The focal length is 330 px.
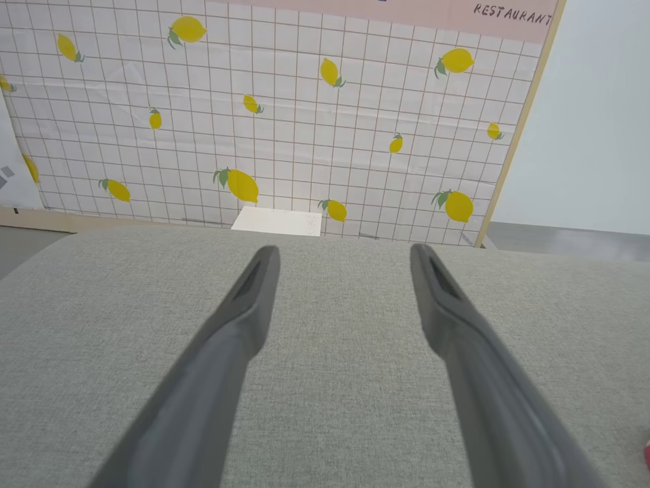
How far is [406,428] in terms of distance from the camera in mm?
201

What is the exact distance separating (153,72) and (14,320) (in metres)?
0.653

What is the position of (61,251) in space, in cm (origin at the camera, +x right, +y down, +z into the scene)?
(-28.8, 0.8, 35.8)

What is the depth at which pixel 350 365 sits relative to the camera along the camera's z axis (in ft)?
0.778

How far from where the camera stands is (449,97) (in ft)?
2.413

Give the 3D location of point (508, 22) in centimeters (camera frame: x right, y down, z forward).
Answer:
(38.6, -46.7, 65.5)

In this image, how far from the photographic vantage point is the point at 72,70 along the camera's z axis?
719 millimetres

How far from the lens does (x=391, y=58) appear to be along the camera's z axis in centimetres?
69.7

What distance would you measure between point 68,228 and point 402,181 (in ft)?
3.142

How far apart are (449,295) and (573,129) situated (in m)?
1.143

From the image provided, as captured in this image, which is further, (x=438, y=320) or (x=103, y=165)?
(x=103, y=165)

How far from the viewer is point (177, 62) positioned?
708mm

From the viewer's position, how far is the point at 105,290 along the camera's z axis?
0.294 metres

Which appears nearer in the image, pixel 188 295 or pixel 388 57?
pixel 188 295

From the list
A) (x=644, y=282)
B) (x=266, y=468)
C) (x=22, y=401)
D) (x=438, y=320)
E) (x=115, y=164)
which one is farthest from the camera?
(x=115, y=164)

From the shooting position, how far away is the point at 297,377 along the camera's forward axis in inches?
8.92

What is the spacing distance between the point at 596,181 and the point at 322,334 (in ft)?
3.845

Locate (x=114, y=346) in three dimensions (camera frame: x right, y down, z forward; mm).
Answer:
(-153, 74, 241)

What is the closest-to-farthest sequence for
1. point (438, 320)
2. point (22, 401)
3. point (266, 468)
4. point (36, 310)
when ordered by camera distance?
point (438, 320)
point (266, 468)
point (22, 401)
point (36, 310)

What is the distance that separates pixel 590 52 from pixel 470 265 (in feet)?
2.875

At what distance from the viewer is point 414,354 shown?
0.247m

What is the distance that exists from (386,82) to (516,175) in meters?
0.558
